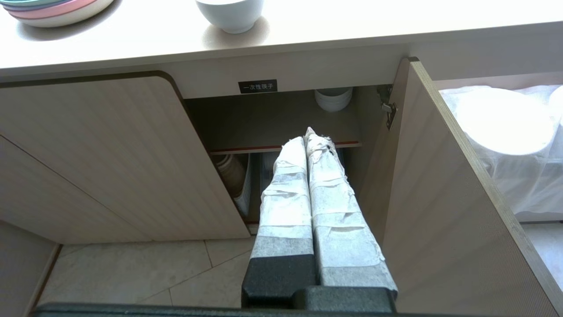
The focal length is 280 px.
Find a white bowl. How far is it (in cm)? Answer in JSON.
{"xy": [233, 14], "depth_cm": 38.9}
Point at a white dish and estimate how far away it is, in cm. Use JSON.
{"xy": [61, 20], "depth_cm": 46.9}
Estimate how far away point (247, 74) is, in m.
0.466
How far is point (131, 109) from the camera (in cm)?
51.6
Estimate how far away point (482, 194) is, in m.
0.309
